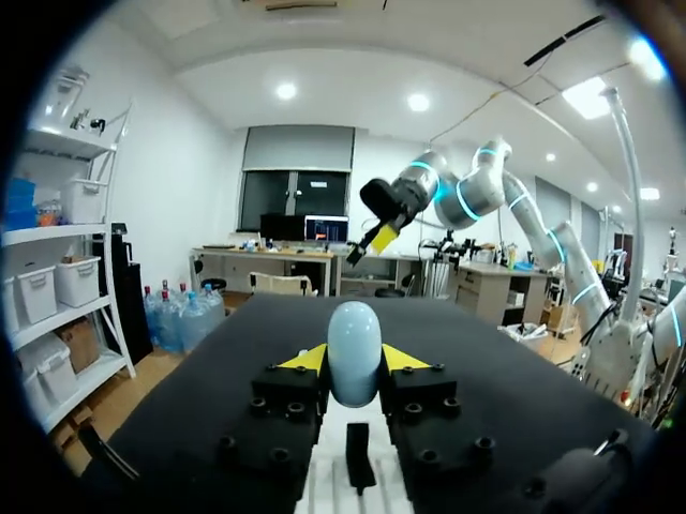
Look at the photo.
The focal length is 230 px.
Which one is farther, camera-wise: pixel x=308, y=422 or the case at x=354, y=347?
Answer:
the case at x=354, y=347
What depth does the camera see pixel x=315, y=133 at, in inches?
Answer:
111.9 inches
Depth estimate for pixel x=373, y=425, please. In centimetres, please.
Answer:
20.1 centimetres
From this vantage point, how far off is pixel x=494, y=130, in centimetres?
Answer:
211.2 centimetres
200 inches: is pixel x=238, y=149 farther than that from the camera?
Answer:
no
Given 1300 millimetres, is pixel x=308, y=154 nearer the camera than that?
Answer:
no
